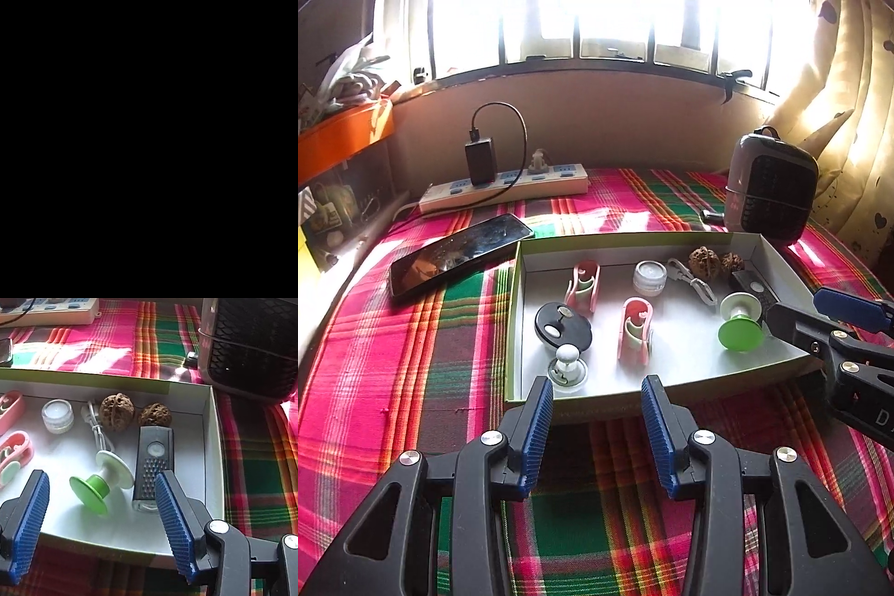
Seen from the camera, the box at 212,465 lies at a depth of 191 millimeters.
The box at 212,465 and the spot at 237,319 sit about 131 millimeters from each other.
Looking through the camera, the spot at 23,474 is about 191 millimeters away.
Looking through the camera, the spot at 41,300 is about 381 millimeters away.
